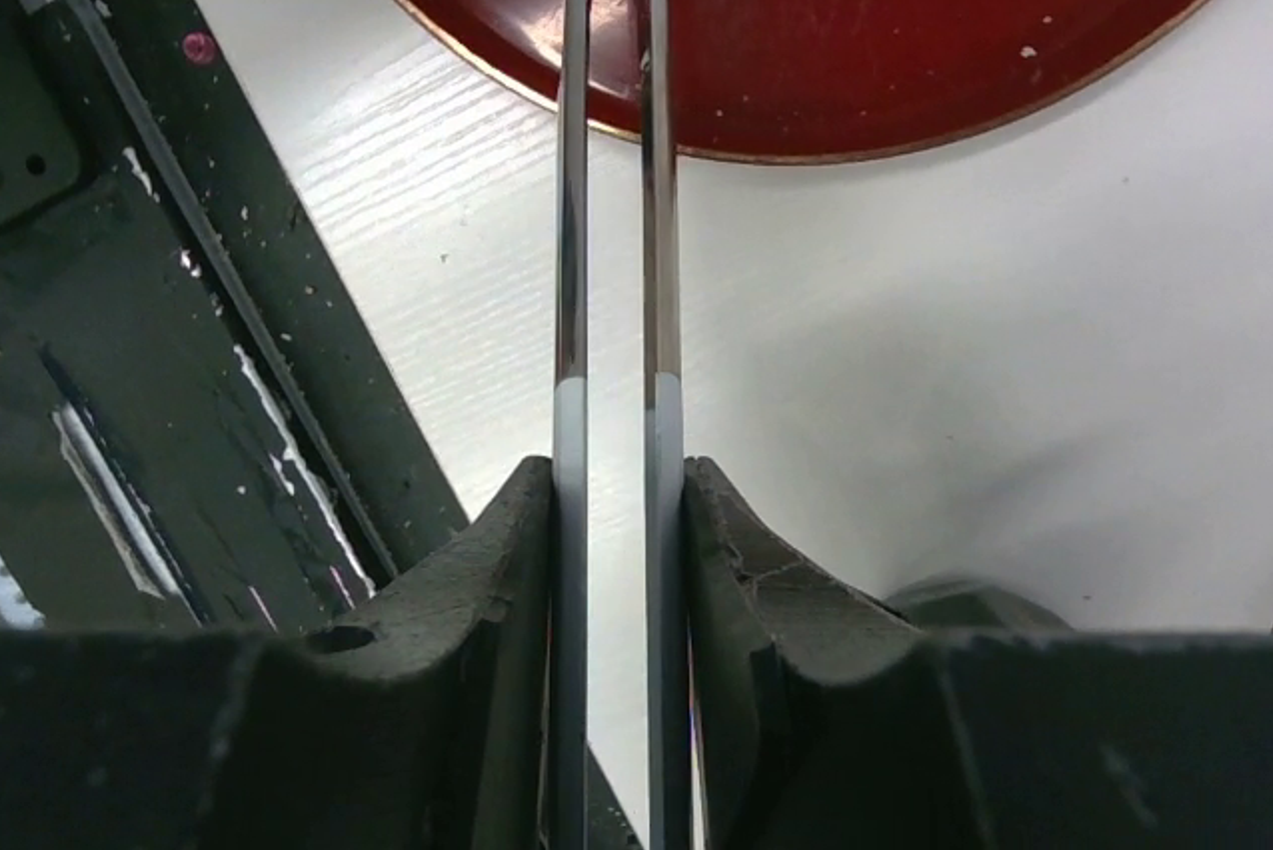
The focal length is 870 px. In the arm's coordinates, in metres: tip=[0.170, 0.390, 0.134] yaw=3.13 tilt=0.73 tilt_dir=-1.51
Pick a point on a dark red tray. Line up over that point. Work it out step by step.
Dark red tray: at (896, 17)
Where the gripper would land: (648, 367)
Error right in the picture ~ 0.069 m
Error up in the picture ~ 0.102 m
Picture right, in the arm's axes = (cos(yaw), sin(yaw)) = (cos(3.13), sin(3.13)) = (-1.000, 0.012)
Picture up, in the arm's axes = (-sin(yaw), cos(yaw)) = (-0.012, -1.000)
Move = error right * picture right + error up * picture up = 0.069 * (-1.000, 0.012) + 0.102 * (-0.012, -1.000) = (-0.070, -0.101) m
Goal = tip + move = (0.170, 0.390) + (-0.070, -0.101) = (0.100, 0.289) m
Length of the move = sqrt((-0.070)**2 + (-0.101)**2) = 0.123 m
Lined up before moving (within 0.02 m)? 0.123 >= 0.02, so no
